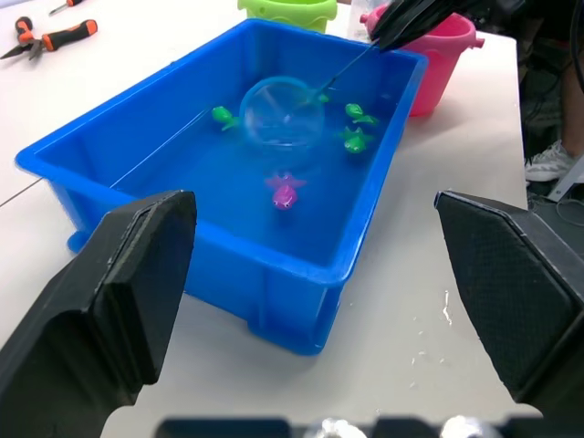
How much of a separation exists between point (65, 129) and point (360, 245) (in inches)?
7.10

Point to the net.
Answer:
[282,114]

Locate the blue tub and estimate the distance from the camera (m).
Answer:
(301,302), 0.170 m

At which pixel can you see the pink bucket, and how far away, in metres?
(438, 56), 0.315 metres

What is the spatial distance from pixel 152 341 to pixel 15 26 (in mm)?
593

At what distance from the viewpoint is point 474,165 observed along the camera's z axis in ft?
1.150

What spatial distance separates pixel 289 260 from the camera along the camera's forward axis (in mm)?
155

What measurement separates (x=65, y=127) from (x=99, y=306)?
7.69 inches

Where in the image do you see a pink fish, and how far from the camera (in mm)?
(284,190), 267 mm

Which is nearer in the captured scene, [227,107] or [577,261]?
[577,261]

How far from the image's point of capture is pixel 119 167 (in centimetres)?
24.7

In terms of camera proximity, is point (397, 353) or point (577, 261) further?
point (397, 353)

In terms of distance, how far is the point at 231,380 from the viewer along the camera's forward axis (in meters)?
0.187

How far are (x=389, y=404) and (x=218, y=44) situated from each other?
0.301 m

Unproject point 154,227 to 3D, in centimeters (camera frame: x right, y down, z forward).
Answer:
(-2.6, 0.2, 6.8)

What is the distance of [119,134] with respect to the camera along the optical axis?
0.783ft

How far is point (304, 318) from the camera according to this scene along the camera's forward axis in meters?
0.180

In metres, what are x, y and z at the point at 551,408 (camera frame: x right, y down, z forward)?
(0.045, 0.033, 0.060)

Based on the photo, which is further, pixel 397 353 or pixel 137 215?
pixel 397 353

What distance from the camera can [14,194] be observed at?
266mm

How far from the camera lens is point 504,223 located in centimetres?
7.0
